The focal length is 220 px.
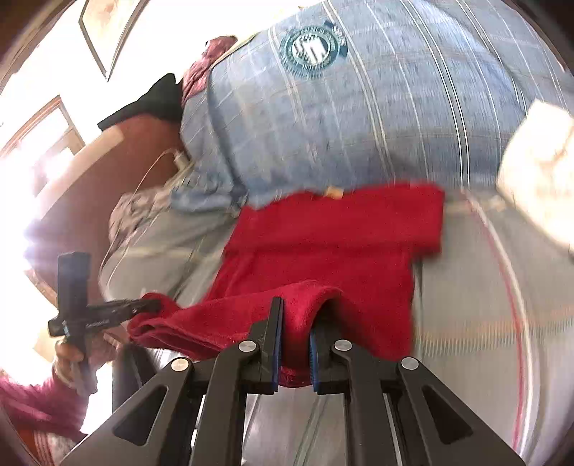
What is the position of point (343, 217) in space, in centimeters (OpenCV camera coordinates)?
(8.1, -4.3, 33.6)

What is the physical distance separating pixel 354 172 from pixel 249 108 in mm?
297

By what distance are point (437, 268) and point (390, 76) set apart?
328 mm

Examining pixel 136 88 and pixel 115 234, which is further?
pixel 136 88

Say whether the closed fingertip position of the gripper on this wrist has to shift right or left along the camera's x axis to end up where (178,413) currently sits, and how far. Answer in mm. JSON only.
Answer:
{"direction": "left", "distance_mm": 33}

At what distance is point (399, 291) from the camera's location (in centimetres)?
20.7

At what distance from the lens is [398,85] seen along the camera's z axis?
10.93 inches

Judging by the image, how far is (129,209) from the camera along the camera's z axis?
1.788ft

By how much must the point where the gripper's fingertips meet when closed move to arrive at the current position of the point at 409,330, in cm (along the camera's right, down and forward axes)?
(11.1, 4.4, 4.7)

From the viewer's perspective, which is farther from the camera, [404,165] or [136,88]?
[136,88]

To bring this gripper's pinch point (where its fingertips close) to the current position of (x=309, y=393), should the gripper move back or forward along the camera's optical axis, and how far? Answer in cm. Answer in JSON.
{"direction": "forward", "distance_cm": 5.5}

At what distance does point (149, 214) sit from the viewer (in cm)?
55.0

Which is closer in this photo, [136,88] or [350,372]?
[350,372]

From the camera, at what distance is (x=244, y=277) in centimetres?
35.4

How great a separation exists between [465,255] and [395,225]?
0.102 meters

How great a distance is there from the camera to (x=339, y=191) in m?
0.442

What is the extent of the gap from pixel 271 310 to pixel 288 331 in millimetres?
12

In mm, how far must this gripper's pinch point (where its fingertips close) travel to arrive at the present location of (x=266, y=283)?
197

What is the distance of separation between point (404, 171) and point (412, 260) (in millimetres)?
200

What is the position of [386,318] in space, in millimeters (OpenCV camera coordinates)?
(91, 71, 189)

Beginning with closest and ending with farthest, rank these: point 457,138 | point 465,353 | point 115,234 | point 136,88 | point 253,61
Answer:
point 465,353 < point 457,138 < point 253,61 < point 115,234 < point 136,88

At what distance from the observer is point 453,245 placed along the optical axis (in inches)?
8.74

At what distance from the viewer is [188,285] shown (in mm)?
455

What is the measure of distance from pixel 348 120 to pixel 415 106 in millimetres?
133

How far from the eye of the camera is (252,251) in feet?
1.306

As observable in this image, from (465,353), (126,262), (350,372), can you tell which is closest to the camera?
(350,372)

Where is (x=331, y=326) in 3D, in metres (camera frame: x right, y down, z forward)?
(0.017, 0.035, 0.089)
